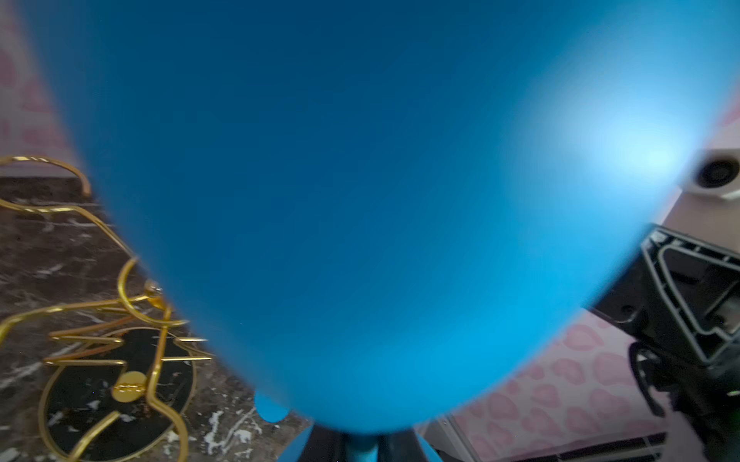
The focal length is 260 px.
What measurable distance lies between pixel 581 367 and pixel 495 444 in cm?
30.3

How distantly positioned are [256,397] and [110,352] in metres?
0.222

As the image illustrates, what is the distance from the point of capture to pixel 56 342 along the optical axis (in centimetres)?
34.5

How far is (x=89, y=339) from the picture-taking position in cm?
36.1

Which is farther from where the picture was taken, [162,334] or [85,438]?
[162,334]

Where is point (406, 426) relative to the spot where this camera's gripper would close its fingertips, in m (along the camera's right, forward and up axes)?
(0.011, -0.029, 0.004)

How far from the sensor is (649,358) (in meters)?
0.212

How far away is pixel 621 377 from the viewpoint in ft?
1.740

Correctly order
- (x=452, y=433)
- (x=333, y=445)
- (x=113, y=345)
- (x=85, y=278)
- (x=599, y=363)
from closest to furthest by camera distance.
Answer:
(x=333, y=445)
(x=113, y=345)
(x=85, y=278)
(x=599, y=363)
(x=452, y=433)

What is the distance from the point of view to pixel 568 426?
1.942 ft

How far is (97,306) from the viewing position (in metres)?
0.391

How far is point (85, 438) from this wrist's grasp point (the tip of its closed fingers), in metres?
0.426

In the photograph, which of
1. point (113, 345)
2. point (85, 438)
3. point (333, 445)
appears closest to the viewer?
point (333, 445)

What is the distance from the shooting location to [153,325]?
41.6 centimetres

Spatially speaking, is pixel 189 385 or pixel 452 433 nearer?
pixel 189 385

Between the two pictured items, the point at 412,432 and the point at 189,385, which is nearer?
the point at 412,432

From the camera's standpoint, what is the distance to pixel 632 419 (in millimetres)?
527

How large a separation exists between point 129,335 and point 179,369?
3.33 inches

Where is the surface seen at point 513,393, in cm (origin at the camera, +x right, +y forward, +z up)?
(38.2, 65.0, -38.3)

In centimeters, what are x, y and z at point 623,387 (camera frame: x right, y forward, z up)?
(53.9, 53.0, -30.2)

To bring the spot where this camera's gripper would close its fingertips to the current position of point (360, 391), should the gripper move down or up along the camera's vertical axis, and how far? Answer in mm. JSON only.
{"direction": "up", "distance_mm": 18}

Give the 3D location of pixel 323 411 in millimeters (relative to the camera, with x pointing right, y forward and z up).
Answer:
(-9, 62, -40)

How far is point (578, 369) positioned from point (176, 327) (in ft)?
2.677

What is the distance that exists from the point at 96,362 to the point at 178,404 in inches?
4.63

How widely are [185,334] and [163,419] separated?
0.119 meters

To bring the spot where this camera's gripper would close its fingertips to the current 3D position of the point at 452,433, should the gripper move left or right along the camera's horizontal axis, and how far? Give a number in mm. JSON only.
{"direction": "right", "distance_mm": 244}

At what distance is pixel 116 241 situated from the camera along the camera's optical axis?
1.463 feet
